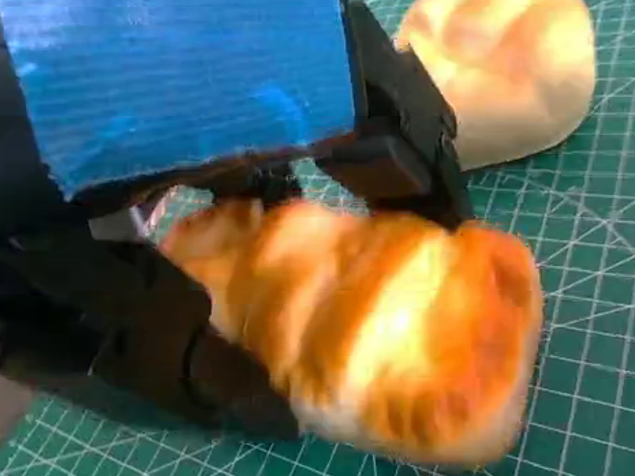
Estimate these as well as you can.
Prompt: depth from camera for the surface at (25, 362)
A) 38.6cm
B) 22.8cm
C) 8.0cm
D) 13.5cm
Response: C

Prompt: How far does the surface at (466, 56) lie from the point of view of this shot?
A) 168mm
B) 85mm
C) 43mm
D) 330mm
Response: A

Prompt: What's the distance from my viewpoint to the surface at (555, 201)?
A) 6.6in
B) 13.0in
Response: A

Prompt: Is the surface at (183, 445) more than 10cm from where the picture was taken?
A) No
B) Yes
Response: B

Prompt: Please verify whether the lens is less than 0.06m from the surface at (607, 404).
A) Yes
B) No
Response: B

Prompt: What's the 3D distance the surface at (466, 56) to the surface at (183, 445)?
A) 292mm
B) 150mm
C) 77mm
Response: B

